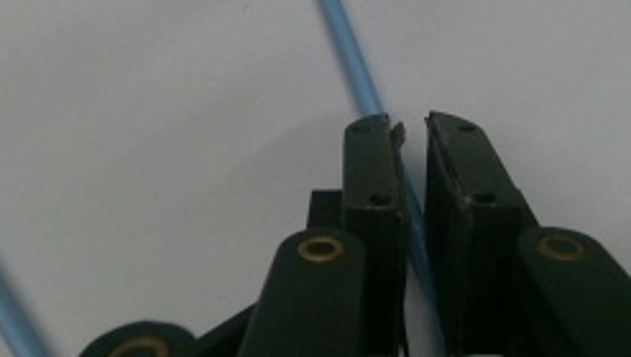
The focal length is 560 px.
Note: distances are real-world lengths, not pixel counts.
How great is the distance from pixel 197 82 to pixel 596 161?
0.084 meters

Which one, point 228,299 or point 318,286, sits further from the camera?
point 228,299

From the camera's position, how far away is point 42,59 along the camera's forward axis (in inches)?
4.96

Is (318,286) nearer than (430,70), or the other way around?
(318,286)

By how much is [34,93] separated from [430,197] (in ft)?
0.296

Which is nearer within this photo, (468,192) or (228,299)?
(468,192)

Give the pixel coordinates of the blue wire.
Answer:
[348,54]

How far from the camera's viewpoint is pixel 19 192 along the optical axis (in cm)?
11.9

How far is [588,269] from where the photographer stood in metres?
0.064

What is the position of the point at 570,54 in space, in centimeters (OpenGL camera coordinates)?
(5.4, 2.6, -11.2)

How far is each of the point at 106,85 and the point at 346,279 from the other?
8.3cm

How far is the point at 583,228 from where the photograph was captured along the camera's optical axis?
10.4 centimetres

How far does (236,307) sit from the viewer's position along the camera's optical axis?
4.22 inches

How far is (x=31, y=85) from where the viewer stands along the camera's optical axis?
0.125 m

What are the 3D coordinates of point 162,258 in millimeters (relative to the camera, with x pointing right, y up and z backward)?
(-30, -15, -112)

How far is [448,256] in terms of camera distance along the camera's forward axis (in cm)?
8.0

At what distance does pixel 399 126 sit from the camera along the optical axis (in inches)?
3.80

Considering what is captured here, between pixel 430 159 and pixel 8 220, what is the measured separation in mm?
86
